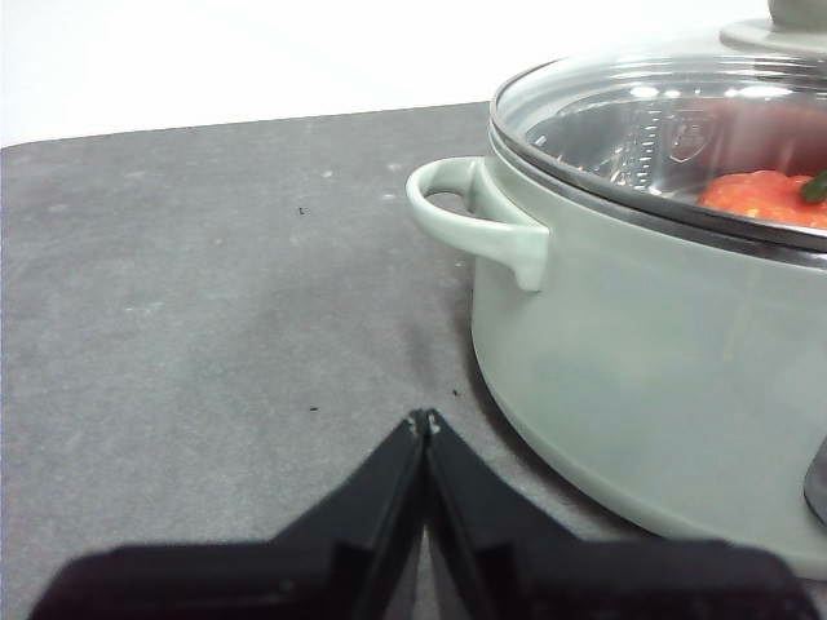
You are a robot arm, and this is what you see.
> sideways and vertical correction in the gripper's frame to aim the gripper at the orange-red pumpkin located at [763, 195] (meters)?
In the gripper's frame, pointing the fingers straight at the orange-red pumpkin located at [763, 195] calls for a shift of 0.145 meters right and 0.030 meters up.
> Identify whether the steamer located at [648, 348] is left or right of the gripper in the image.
Right, no doubt.
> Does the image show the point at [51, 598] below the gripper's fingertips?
Yes.
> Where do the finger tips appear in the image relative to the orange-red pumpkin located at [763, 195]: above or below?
The finger tips appear below the orange-red pumpkin located at [763, 195] in the image.
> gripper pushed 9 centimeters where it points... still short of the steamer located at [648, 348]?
no
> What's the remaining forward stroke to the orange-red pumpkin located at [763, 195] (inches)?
About 5.5 inches along the axis.
